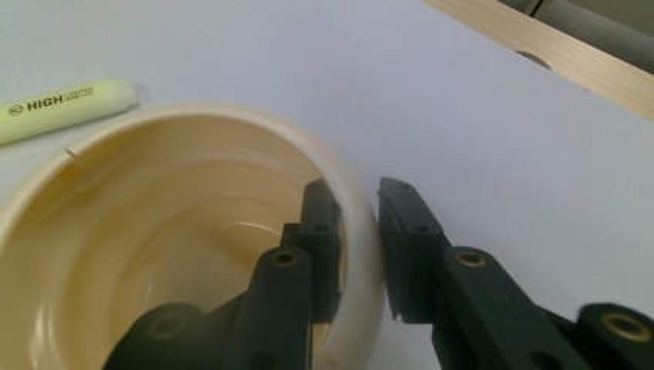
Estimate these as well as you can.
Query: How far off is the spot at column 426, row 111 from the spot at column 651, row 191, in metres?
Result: 0.158 metres
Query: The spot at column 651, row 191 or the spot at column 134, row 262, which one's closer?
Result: the spot at column 134, row 262
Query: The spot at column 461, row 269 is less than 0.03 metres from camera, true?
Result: no
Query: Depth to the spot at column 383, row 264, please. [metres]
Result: 0.088 metres
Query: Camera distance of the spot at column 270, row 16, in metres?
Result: 0.282 metres
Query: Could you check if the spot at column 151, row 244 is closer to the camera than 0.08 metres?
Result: no
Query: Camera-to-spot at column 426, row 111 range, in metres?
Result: 0.243 metres
